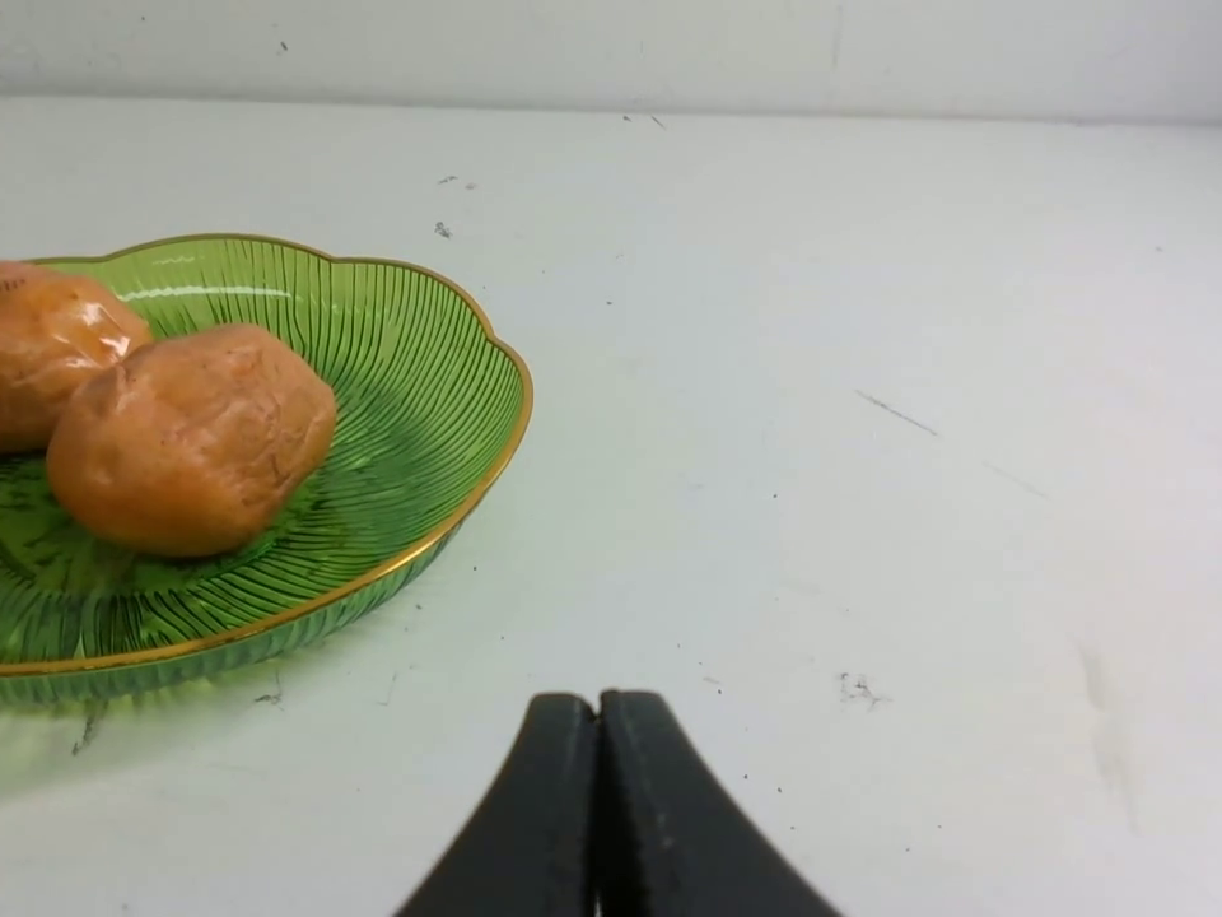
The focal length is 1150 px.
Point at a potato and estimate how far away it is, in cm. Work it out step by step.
Pixel: (192, 434)
Edge pixels: (104, 540), (274, 337)
Span in the image = sqrt((274 - 104)**2 + (540 - 337)**2) = 265 px
Physical span ~ 8.1 cm
Distance from the camera = focal length * physical span / span in the image = 1150 * 8.1 / 265 = 35.2 cm
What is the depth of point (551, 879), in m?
0.081
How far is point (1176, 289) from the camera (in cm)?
54.6
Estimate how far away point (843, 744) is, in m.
0.309
